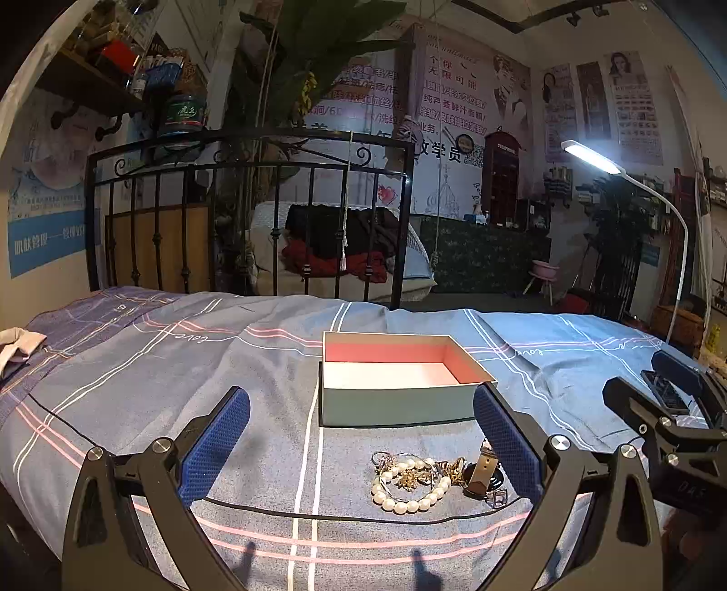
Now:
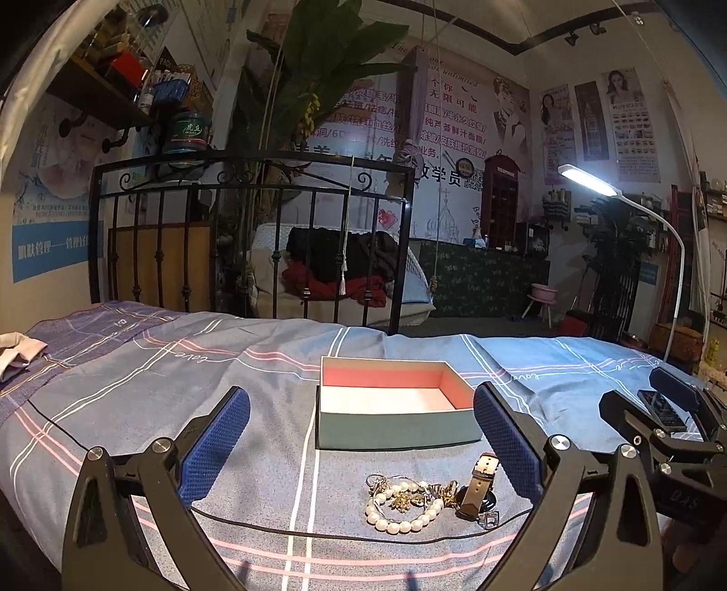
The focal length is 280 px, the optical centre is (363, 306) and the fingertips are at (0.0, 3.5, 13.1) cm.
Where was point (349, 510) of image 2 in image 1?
[354, 490]
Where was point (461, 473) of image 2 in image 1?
[468, 450]
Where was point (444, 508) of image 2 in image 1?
[451, 486]
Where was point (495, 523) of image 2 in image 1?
[503, 501]
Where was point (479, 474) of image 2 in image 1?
[487, 451]
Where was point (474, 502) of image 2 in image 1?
[482, 480]
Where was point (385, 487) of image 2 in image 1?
[391, 465]
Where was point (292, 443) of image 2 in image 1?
[296, 421]
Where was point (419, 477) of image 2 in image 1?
[425, 454]
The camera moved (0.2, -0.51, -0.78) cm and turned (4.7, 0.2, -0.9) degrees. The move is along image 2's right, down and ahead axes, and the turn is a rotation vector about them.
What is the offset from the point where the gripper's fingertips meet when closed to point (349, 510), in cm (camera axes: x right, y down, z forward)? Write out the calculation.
Same point in image 1: (354, 490)
Lens distortion: too large to triangulate
Depth by eye: about 18.5 cm
Right of the camera: about -1.2 cm
Down from the camera: about 16.8 cm
From the fingertips = (right, down, depth) - fingertips = (-1.2, 16.8, 18.5) - (0.0, 3.5, 13.1) = (-1.2, 13.3, 5.4) cm
Is that point where the fingertips would close? no
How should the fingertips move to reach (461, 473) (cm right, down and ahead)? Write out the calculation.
Same point in image 1: (468, 450)
Lens distortion: too large to triangulate
Depth by eye: about 23.6 cm
Right of the camera: about 10.1 cm
Down from the camera: about 17.1 cm
From the fingertips = (right, down, depth) - fingertips = (10.1, 17.1, 23.6) - (0.0, 3.5, 13.1) = (10.1, 13.6, 10.5) cm
Is that point where the fingertips would close? no
